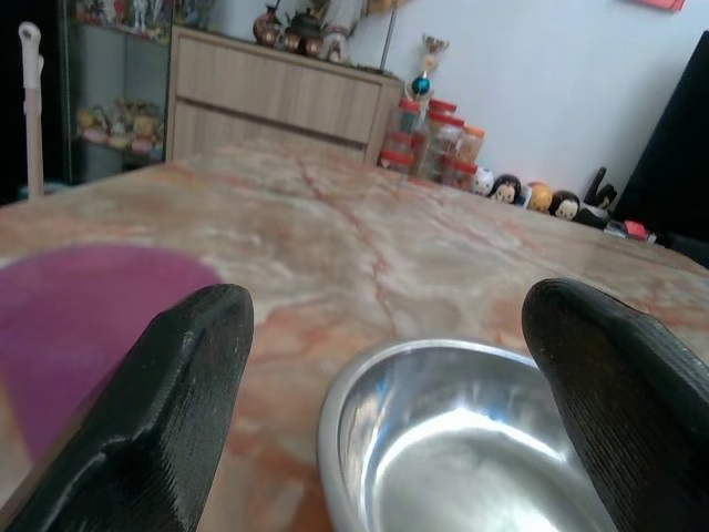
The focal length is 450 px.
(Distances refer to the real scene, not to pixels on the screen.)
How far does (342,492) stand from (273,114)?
115.1cm

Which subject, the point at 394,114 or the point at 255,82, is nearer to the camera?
the point at 255,82

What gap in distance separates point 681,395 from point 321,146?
1187 mm

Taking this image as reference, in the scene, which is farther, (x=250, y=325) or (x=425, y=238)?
(x=425, y=238)

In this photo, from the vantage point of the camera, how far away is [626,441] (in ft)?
0.23

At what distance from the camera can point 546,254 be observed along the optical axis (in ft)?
2.03

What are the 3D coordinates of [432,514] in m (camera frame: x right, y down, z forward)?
(0.032, 0.108, 0.195)

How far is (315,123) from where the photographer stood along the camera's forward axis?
1.17 meters

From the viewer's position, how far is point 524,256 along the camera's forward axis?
23.17 inches

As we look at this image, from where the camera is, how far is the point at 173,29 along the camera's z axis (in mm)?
1129

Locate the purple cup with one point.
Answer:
(78, 323)

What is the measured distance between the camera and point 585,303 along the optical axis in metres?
0.08

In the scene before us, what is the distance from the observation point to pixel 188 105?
1.21 metres

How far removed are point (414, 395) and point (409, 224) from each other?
15.24 inches

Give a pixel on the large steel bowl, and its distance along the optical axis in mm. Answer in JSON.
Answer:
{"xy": [478, 443], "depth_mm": 237}

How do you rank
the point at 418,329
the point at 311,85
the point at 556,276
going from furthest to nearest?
the point at 311,85 → the point at 556,276 → the point at 418,329

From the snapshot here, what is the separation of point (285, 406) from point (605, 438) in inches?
7.31

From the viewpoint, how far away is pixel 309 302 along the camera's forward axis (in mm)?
342

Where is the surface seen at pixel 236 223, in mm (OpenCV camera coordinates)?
(-125, -44, 453)
